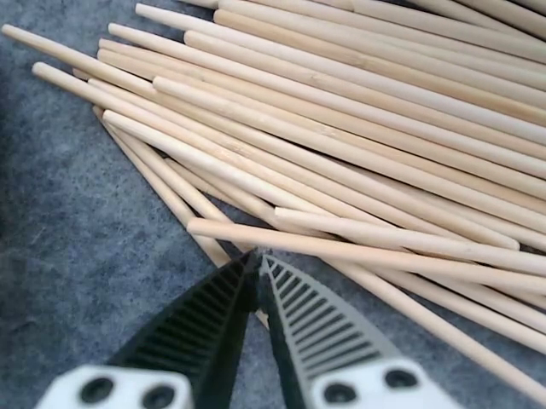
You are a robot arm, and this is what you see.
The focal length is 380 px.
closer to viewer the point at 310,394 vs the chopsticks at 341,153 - the point at 310,394
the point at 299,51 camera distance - 13.2 cm
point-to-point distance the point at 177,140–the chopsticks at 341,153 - 5.5 cm
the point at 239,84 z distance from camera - 13.2 cm
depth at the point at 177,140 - 12.8 cm
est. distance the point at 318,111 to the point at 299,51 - 2.2 cm
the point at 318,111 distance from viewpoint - 12.9 cm
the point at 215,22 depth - 13.8 cm
